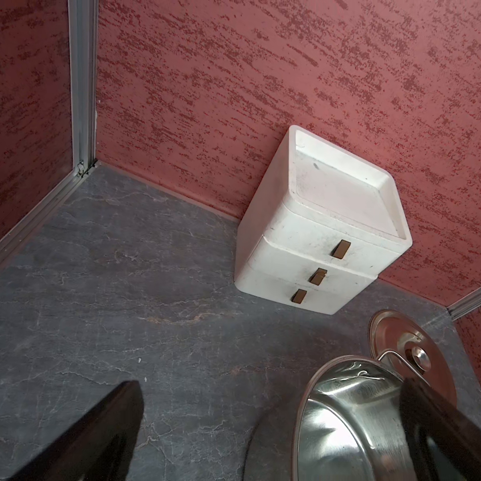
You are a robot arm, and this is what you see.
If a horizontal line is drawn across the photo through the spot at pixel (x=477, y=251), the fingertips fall below it.
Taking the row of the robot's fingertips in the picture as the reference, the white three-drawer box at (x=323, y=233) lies above it.
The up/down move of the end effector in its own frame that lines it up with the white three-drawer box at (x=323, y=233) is 11.5 cm down.
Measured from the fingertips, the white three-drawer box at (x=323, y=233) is 38.8 cm away.
